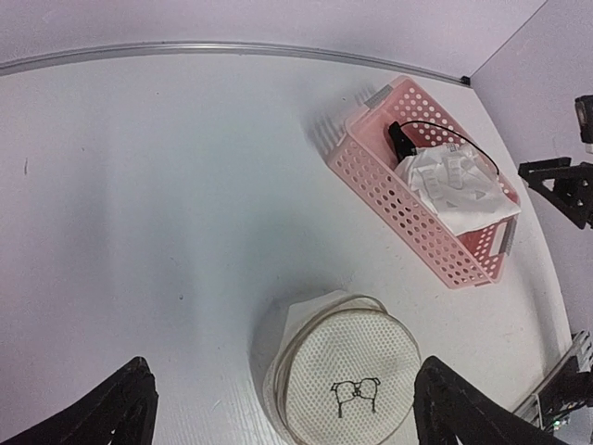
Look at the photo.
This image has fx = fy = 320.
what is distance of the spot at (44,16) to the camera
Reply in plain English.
Estimated at 32.0 centimetres.

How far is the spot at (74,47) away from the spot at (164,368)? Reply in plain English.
51.4 centimetres or so.

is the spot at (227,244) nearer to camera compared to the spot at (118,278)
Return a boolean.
False

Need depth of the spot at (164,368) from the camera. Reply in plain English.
The camera is 27.6 centimetres from the spot at (164,368).

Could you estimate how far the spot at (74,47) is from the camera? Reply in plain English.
Approximately 39.7 centimetres.

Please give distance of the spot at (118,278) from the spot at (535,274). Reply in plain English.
Straight line: 72.3 centimetres.

